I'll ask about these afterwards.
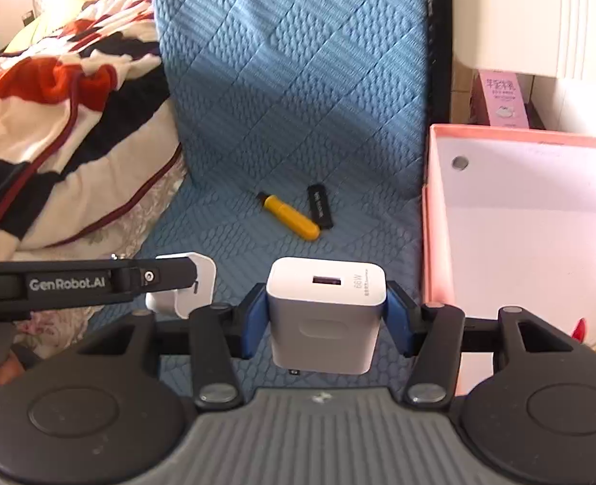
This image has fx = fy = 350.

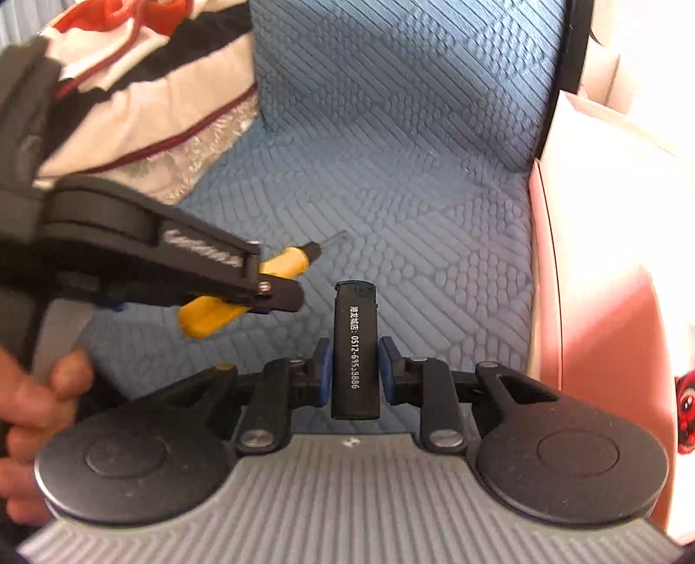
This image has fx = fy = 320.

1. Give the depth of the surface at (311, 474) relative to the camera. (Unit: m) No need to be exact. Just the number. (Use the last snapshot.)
0.05
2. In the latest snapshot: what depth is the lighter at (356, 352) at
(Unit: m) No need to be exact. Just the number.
0.12
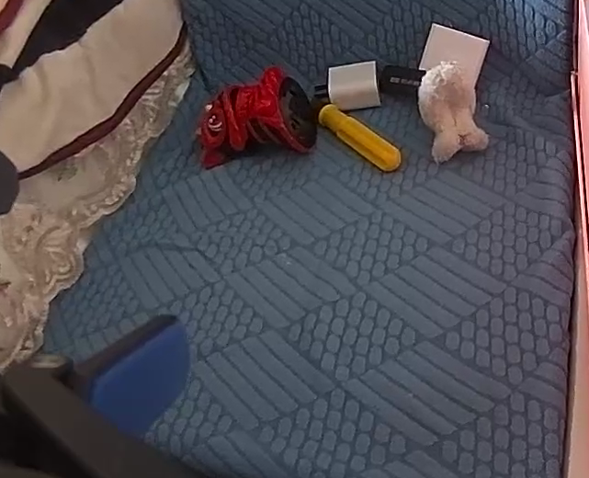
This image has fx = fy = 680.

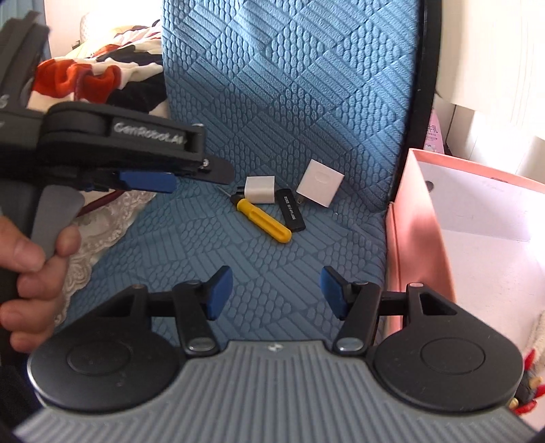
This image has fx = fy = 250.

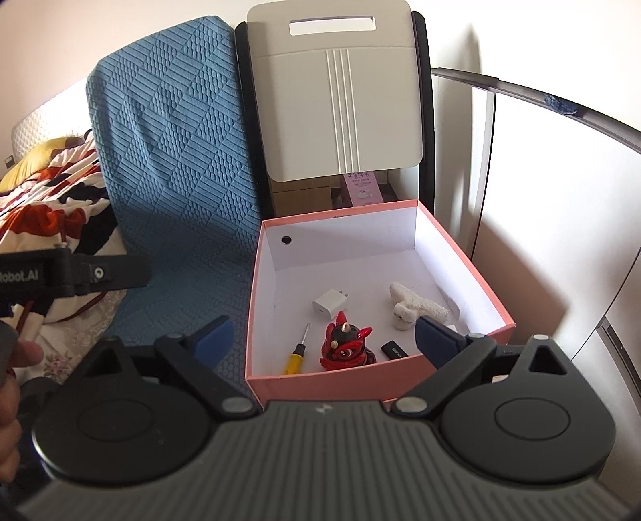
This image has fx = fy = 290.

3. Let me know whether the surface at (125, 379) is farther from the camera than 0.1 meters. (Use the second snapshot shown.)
Yes.
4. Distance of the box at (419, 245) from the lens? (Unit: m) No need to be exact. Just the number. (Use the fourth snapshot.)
0.20
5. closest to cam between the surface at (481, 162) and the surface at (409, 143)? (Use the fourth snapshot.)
surface at (409, 143)
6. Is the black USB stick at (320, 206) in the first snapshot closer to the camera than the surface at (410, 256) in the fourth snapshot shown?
No.
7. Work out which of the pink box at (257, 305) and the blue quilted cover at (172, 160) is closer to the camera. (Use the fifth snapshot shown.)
pink box
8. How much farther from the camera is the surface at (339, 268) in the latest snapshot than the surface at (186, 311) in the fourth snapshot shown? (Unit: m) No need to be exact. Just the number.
0.52
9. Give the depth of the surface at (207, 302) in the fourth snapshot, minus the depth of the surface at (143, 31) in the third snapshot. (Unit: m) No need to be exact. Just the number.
-0.48
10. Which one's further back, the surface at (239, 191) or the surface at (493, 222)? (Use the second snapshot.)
surface at (239, 191)
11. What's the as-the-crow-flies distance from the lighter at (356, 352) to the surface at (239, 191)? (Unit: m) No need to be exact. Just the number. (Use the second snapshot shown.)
0.25
